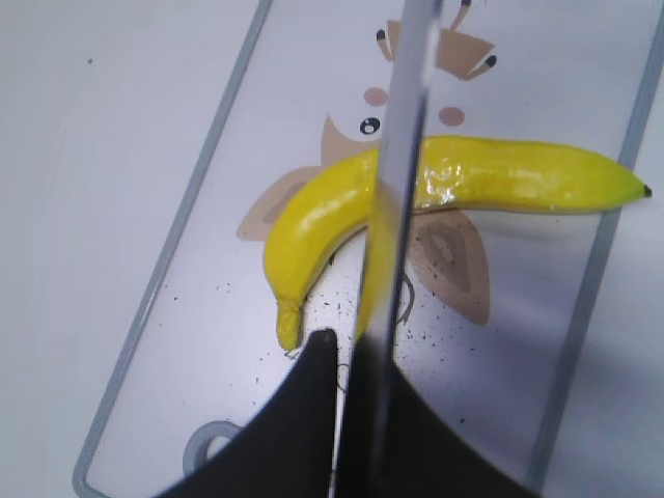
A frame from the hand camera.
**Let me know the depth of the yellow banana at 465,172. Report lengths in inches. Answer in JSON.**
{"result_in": 9.2}

